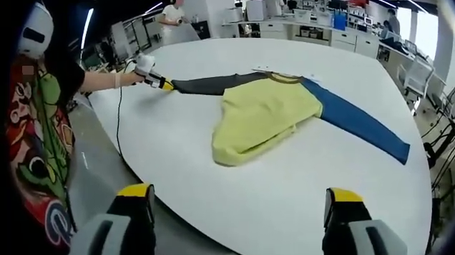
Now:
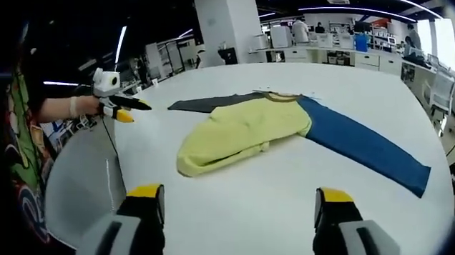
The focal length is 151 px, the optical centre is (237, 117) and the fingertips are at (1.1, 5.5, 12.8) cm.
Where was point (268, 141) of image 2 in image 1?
[295, 124]
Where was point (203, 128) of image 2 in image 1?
[230, 114]
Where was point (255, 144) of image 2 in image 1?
[286, 128]
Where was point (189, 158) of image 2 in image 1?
[230, 147]
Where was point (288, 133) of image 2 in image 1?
[307, 116]
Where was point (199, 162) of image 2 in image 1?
[240, 150]
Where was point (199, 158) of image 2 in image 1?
[241, 146]
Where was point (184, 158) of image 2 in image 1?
[224, 148]
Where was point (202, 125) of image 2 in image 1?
[227, 110]
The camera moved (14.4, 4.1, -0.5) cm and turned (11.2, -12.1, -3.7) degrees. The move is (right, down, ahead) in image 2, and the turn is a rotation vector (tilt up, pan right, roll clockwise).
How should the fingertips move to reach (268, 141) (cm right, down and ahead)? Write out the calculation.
Match in image 1: (295, 124)
Lens distortion: small
Corrected for the turn = (295, 124) rotated by (-11.2, 12.1, 3.7) degrees = (337, 162)
Disparity in x = 337 − 268 = 69 px
Pixels from centre = 337 − 237 = 100 px
Depth = (focal length × move right − pixels from centre × move ahead) ÷ disparity = (151 × 14.4 − 100 × (-0.5)) ÷ 69 = (2174.4 − (-50)) ÷ 69 = 2224.4 ÷ 69 = 32.2 cm
Right of the camera ≈ 6.9 cm
Down from the camera ≈ 5.1 cm
From the fingertips = (right, down, depth) − fingertips = (6.9, 5.1, 32.2) − (1.1, 5.5, 12.8) = (5.8, -0.4, 19.4) cm
Is that point where the fingertips would close? no
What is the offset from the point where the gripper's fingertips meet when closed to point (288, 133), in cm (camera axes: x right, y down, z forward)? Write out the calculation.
Match in image 1: (307, 116)
Lens distortion: too large to triangulate
Depth ≈ 31.3 cm
Right of the camera ≈ 11.1 cm
Down from the camera ≈ 3.5 cm
From the fingertips = (right, down, depth) − fingertips = (11.1, 3.5, 31.3) − (1.1, 5.5, 12.8) = (10.0, -2.0, 18.5) cm
Is that point where the fingertips would close? no
